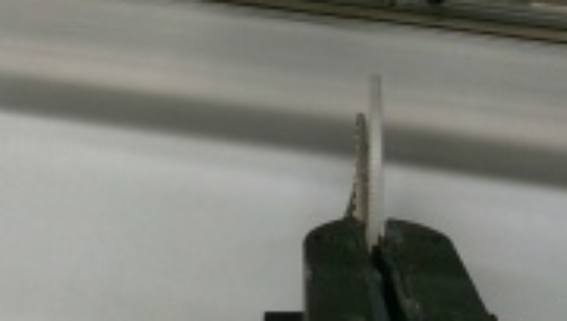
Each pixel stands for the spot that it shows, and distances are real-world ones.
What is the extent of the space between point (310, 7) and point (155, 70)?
4.2 cm

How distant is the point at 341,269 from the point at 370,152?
0.03 meters

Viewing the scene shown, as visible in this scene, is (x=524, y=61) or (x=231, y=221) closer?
(x=231, y=221)

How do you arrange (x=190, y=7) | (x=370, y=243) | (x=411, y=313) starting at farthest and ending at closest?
(x=190, y=7) > (x=370, y=243) > (x=411, y=313)

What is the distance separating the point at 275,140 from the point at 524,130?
2.18 inches

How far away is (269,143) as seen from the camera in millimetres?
155

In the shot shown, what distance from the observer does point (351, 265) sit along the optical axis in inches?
3.51

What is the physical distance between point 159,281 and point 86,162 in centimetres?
3.6

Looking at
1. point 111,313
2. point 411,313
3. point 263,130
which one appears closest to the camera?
point 411,313

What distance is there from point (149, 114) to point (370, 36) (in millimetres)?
57

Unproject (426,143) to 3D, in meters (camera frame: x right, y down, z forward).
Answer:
(0.032, -0.004, 0.152)

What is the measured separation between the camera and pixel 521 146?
0.490 ft

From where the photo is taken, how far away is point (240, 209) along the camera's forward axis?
0.14 metres

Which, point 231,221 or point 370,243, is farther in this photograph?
point 231,221

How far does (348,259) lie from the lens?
0.297 ft

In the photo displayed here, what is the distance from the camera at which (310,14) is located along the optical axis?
178 millimetres

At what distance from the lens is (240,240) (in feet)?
0.46

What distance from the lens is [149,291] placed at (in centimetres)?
13.5

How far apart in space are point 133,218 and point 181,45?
0.05 meters

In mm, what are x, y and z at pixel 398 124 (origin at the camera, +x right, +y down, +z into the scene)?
(26, -8, 155)

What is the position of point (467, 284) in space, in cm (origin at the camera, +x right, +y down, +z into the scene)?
(2.3, 1.5, 8.3)

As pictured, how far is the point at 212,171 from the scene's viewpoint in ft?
0.50
